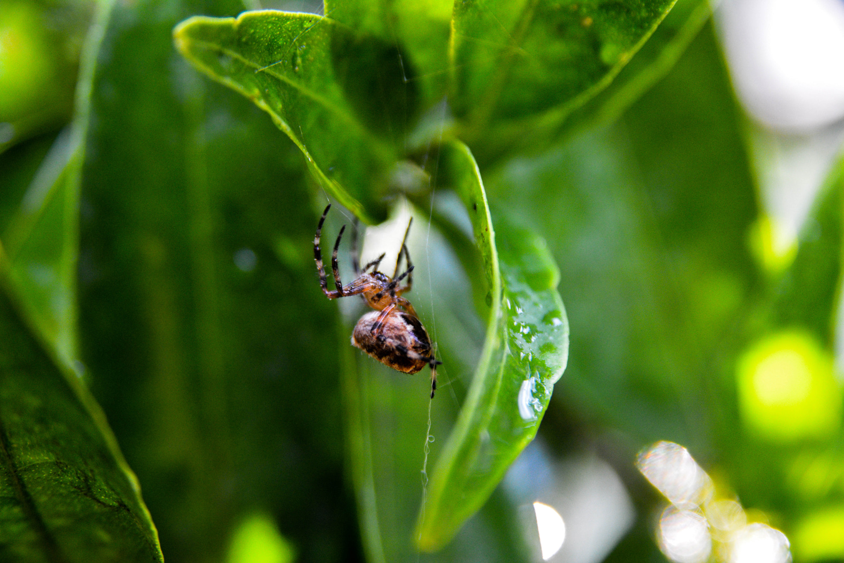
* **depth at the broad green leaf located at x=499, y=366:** 69 mm.
